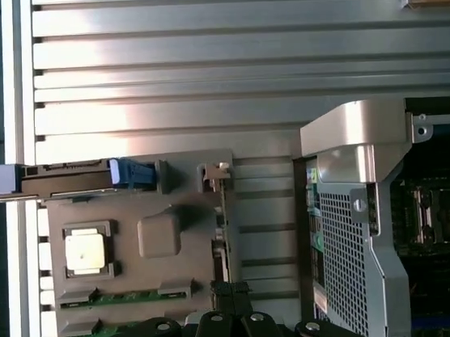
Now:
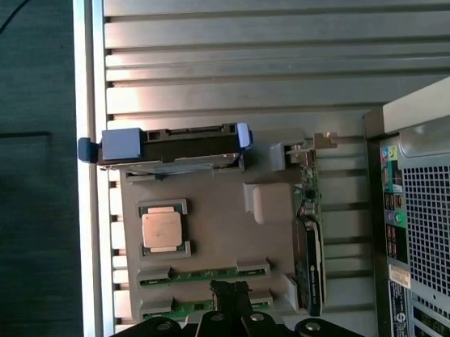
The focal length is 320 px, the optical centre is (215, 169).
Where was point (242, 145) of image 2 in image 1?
[113, 181]
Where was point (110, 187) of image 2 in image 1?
[38, 208]
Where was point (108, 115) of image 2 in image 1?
[36, 136]
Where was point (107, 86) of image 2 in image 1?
[35, 107]
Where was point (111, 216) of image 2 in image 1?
[39, 237]
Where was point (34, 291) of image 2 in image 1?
hidden
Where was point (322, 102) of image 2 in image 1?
[252, 122]
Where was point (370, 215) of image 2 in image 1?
[296, 237]
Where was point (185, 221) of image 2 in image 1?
[110, 243]
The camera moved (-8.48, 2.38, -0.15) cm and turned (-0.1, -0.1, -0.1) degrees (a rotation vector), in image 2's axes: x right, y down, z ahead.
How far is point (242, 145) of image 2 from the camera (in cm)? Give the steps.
In image 1: (113, 181)
Lens distortion: small
With the camera's turn undone = (113, 181) rotated by (0.1, 0.1, 0.1) degrees = (114, 180)
Parallax in x = 114 - 242 = -128 px
Pixels from centre = 114 - 215 = -101 px
Depth = (focal length × move right - pixels from centre × move ahead) / parallax = (320 × (-8.48) - (-101) × (-0.15)) / (-128) = (-2713.6 - 15.15) / (-128) = -2728.75 / (-128) = 21.3 cm
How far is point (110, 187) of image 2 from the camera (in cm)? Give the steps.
In image 1: (38, 208)
Lens distortion: small
With the camera's turn undone = (38, 208) rotated by (0.1, 0.1, 0.1) degrees = (39, 207)
Parallax in x = 39 - 110 = -71 px
Pixels from centre = 39 - 215 = -176 px
Depth = (focal length × move right - pixels from centre × move ahead) / parallax = (320 × (-8.48) - (-176) × (-0.15)) / (-71) = (-2713.6 - 26.4) / (-71) = -2740 / (-71) = 38.6 cm
